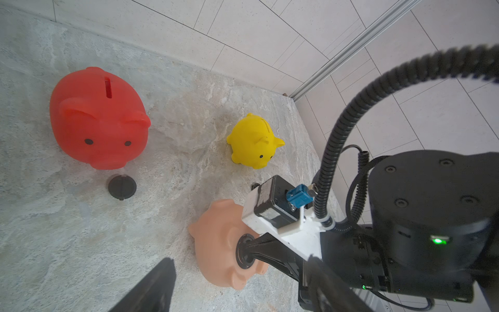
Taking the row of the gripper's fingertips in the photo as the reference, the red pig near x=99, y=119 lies above it.
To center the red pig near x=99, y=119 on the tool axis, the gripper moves 6 inches to the left and 2 inches up.
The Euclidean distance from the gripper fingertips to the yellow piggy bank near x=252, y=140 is 12 inches.
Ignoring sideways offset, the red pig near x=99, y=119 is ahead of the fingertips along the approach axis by 5 inches.
